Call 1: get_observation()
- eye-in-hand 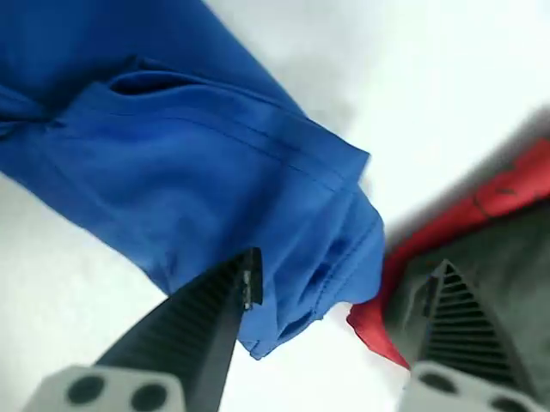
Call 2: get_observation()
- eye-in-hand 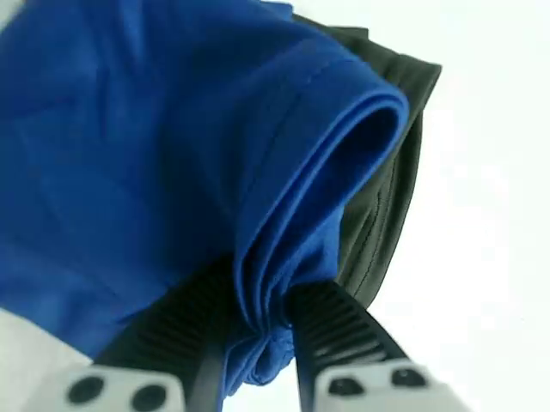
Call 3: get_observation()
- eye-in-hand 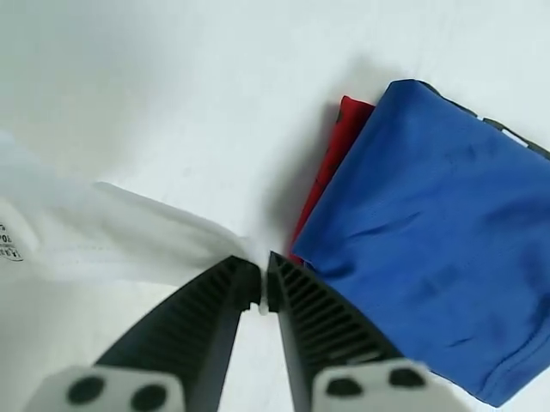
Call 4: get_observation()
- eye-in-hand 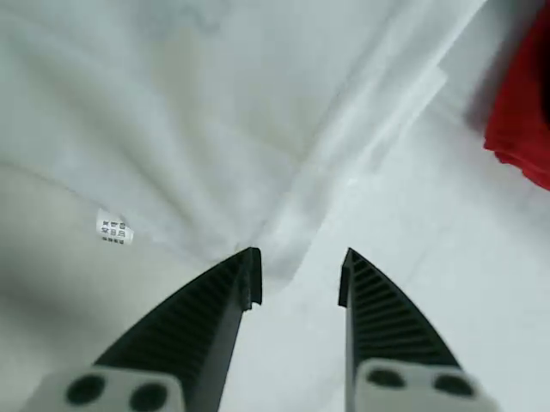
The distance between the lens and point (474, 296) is 0.195 m.
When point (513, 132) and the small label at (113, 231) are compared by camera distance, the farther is the small label at (113, 231).
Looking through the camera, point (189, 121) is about 0.164 m away.
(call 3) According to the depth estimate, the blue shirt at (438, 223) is 0.207 m from the camera.
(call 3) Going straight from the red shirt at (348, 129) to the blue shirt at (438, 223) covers 0.075 m.
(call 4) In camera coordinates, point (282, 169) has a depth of 0.171 m.
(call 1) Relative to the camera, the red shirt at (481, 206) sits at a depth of 0.181 m.
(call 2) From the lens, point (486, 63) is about 0.249 m away.
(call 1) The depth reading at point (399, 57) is 0.167 m.
